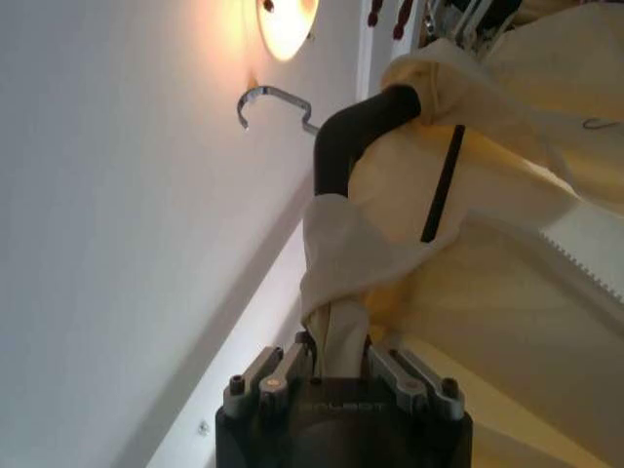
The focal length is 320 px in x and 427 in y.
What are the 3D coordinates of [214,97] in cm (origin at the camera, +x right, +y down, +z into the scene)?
(-63.1, -66.6, 198.8)

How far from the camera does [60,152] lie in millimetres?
1310

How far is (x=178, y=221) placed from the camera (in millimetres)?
1989

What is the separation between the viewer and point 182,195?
6.452ft

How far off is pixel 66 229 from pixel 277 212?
6.030 feet

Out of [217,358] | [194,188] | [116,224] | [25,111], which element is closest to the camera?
[25,111]

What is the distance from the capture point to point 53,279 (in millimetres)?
1403

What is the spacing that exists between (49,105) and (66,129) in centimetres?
8.7

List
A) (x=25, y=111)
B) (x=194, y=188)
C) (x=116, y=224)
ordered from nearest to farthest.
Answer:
(x=25, y=111)
(x=116, y=224)
(x=194, y=188)

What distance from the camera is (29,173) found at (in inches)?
48.60

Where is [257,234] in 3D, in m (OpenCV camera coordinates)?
(-0.520, -0.025, 2.875)

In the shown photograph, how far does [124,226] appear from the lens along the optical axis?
1.657 m

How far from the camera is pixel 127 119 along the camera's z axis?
1.527m

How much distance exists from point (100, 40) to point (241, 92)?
0.958 metres

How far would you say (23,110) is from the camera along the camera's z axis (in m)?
1.174

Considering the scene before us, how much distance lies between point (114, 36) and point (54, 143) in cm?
42.8

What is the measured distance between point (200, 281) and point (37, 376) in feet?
3.276

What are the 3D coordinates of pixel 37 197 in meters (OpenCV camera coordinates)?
(-1.126, -0.124, 1.277)

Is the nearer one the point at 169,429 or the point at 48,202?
the point at 48,202

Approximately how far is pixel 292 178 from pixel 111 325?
6.136ft

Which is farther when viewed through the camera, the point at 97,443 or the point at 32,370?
the point at 97,443

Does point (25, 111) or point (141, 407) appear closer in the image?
point (25, 111)

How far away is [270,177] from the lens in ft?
9.230
